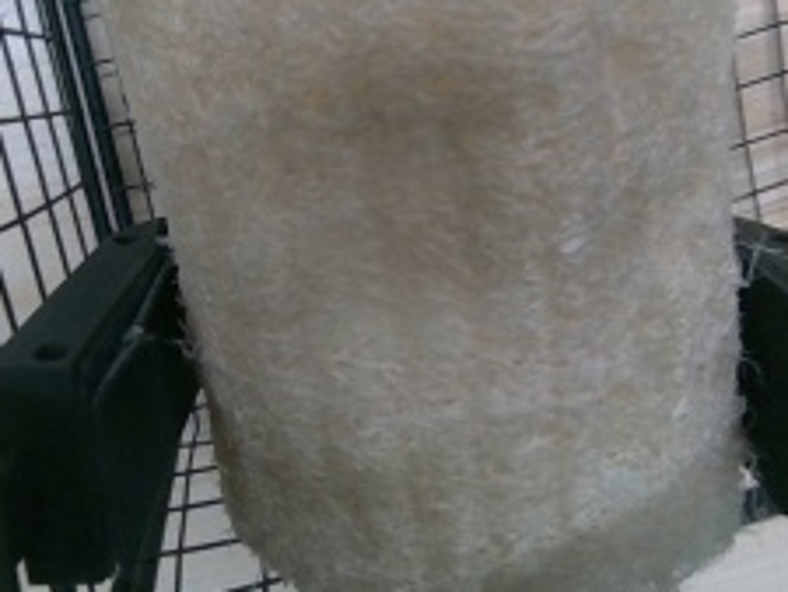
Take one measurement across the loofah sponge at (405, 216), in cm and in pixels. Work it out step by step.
True size: about 5.2 cm
Edges: (174, 218), (728, 214)
Size in pixels = sqrt((728 - 174)^2 + (218 - 214)^2) = 554 px
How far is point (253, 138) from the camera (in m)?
0.064
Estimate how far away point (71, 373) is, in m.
0.066
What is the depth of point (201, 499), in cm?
17.8
